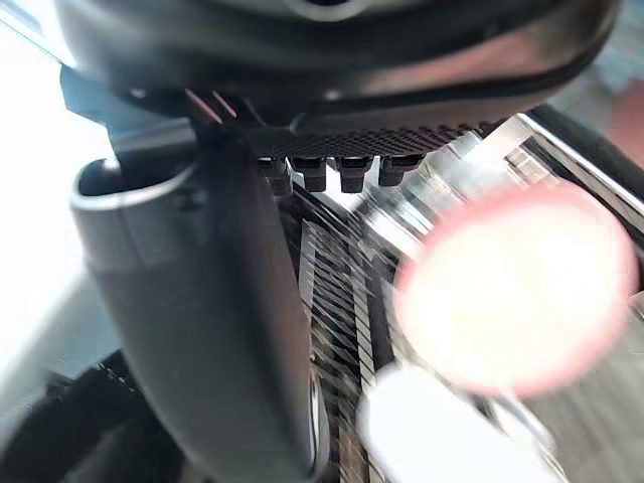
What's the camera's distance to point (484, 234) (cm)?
27 centimetres

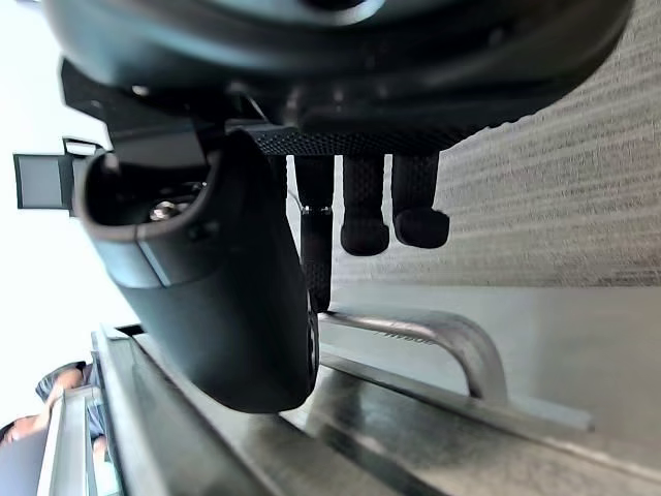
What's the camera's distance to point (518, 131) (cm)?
56 centimetres

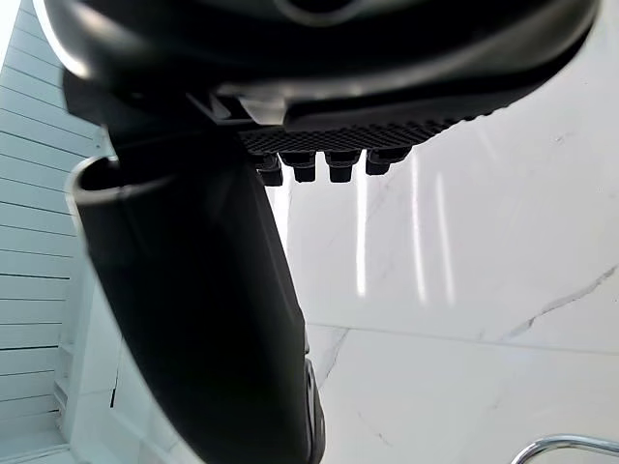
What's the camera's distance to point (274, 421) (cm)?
6 centimetres

